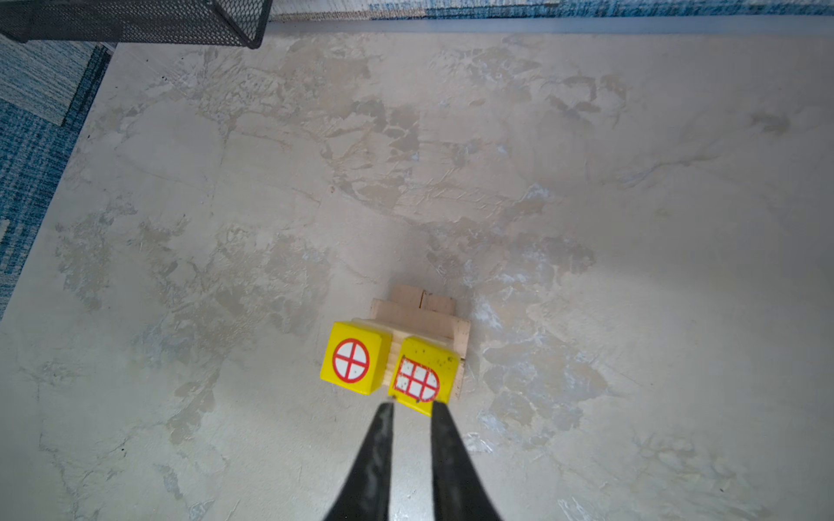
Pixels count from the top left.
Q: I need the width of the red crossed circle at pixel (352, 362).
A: 2.0 centimeters
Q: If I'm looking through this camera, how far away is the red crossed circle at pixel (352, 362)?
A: 15.3 centimeters
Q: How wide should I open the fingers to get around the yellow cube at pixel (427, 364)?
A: 2.9 centimeters
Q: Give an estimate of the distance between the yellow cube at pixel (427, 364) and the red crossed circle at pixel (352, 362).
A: 4.0 centimeters
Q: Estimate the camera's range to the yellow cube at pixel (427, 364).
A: 14.4 centimeters
